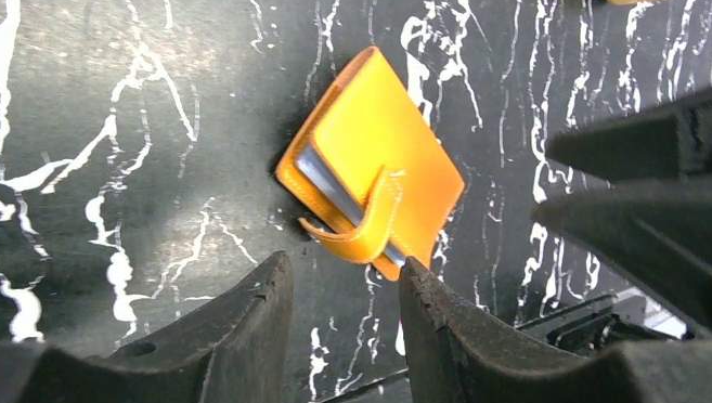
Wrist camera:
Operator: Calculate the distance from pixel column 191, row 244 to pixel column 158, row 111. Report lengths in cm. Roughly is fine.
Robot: Around 6 centimetres, point to point.
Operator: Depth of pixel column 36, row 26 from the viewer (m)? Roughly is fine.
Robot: 0.16 metres from the camera.
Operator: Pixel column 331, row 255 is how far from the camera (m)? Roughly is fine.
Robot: Somewhere near 0.25 metres.
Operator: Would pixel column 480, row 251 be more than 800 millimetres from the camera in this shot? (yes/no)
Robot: No
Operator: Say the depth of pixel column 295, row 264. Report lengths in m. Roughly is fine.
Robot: It's roughly 0.24 metres from the lens.
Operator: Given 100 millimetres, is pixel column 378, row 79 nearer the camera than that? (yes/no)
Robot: No
